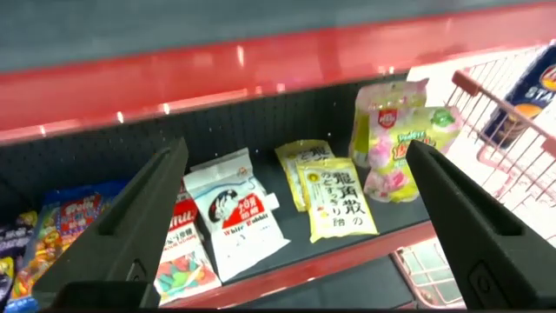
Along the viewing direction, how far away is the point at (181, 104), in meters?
Maybe 0.204 meters.
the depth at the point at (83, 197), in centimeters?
That's 56.6 centimeters.
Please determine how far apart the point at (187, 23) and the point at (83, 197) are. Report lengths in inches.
About 19.9 inches.
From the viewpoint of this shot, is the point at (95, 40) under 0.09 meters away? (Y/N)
N
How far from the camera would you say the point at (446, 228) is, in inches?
The camera is 3.9 inches from the point at (446, 228).
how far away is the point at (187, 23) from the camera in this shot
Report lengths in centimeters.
Roughly 21.5 centimeters from the viewpoint.
